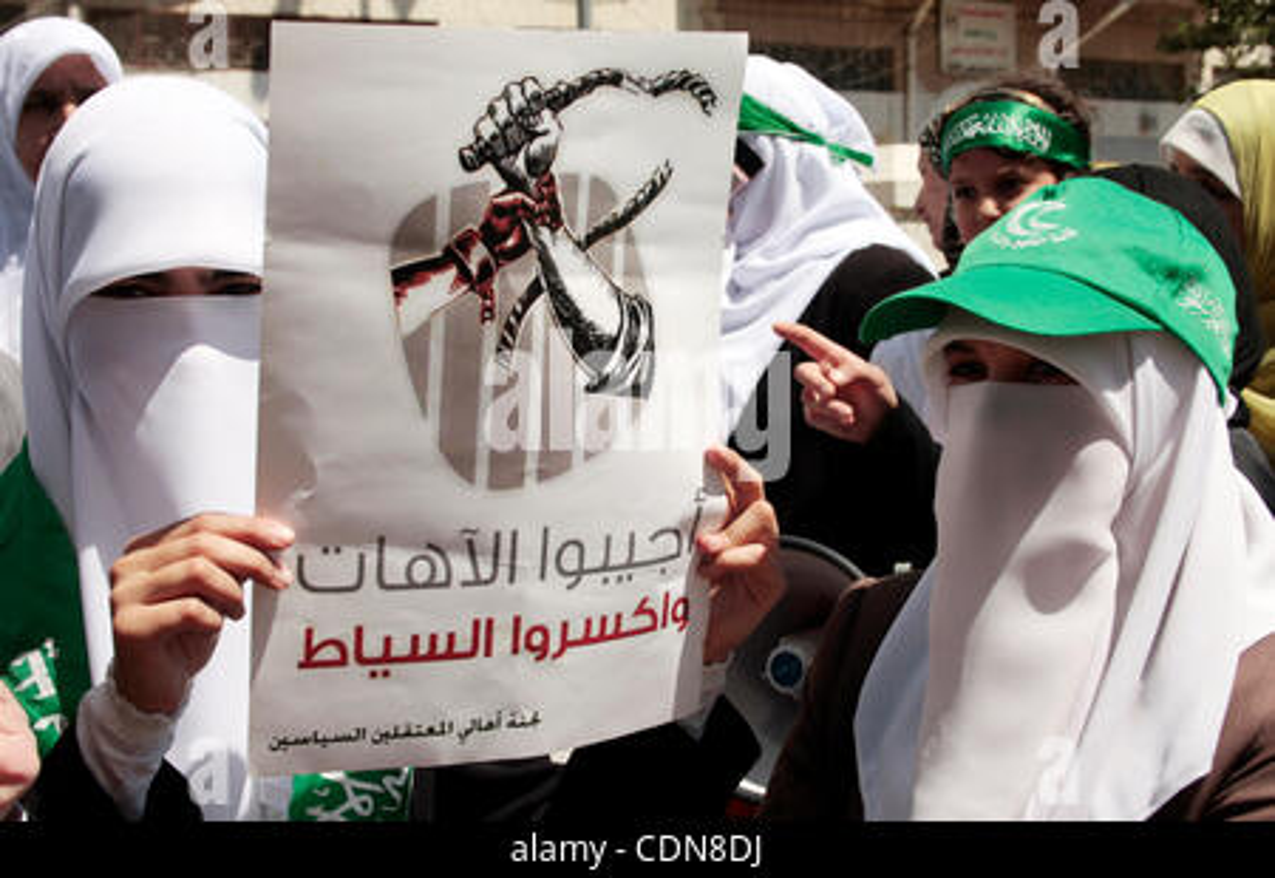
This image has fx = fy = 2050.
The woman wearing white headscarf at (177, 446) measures 0.46 meters across.
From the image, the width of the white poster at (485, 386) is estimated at 0.27 meters.
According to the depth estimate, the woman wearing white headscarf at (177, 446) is 1.35 meters from the camera.
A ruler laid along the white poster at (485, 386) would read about 0.43 meters.
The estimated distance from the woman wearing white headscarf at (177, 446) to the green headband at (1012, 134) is 1.12 meters.
